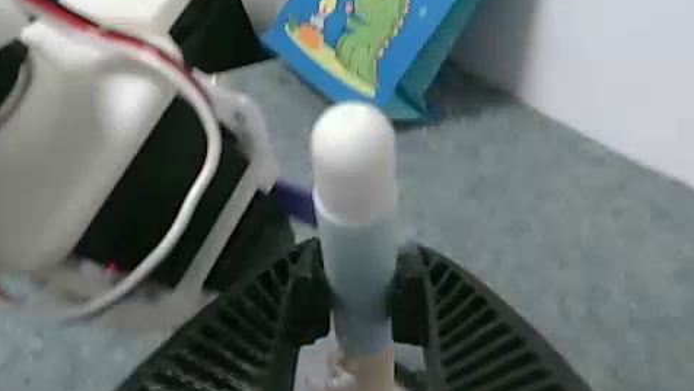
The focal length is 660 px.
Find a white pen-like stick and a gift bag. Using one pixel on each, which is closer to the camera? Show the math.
White pen-like stick: pixel (366, 247), depth ≈ 11.2 cm
Gift bag: pixel (369, 26), depth ≈ 57.9 cm
Depths: 11.2 < 57.9
Answer: white pen-like stick
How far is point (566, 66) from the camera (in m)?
0.574
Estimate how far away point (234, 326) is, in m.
0.101
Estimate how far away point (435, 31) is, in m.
0.535
